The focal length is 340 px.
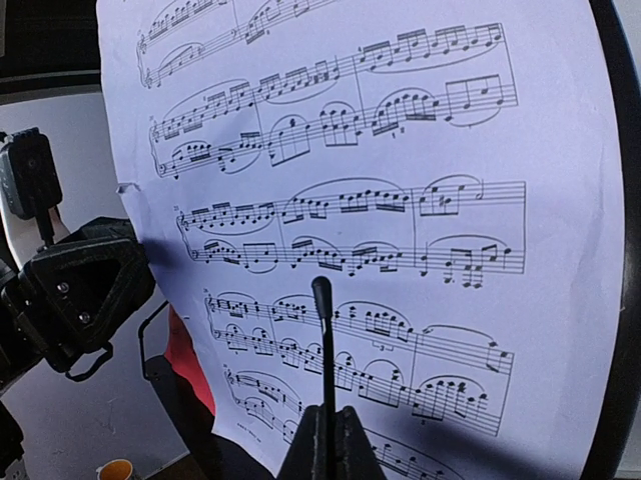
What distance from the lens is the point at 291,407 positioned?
14.2cm

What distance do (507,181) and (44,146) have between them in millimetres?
245

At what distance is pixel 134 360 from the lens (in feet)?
2.30

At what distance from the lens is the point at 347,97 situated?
0.318 ft

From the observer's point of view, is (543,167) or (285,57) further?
(285,57)

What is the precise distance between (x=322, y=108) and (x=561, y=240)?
0.261 feet

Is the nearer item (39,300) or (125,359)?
(39,300)

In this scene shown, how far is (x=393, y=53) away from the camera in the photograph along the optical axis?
86 millimetres

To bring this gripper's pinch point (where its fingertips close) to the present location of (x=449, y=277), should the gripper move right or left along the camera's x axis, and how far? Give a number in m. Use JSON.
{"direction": "right", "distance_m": 0.033}

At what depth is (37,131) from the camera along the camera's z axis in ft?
0.51

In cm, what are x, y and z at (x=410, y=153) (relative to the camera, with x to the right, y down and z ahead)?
(2.4, -2.3, 9.1)

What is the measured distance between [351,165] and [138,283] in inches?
5.11

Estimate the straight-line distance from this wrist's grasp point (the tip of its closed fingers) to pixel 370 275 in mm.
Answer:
46

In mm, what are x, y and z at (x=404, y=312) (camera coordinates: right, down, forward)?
(24, 23, 100)

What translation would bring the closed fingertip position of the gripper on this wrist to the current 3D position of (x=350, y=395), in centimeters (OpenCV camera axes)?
(0.7, 0.4, 2.4)

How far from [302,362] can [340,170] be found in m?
0.08

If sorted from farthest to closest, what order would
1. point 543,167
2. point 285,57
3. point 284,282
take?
point 284,282 → point 285,57 → point 543,167

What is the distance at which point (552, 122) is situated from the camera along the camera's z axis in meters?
0.07

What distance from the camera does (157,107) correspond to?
0.14m

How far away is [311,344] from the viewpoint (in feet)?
0.42

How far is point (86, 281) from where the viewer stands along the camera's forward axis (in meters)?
0.16

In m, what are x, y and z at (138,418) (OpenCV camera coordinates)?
(-0.469, 0.455, 0.681)

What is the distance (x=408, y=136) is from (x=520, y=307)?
0.06 m

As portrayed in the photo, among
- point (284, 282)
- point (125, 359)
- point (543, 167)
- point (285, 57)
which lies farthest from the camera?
point (125, 359)

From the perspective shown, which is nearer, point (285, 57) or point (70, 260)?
point (285, 57)

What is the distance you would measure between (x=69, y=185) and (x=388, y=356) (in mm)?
777

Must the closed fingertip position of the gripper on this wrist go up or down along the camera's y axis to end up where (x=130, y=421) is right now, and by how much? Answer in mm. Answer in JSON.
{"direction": "down", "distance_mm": 404}
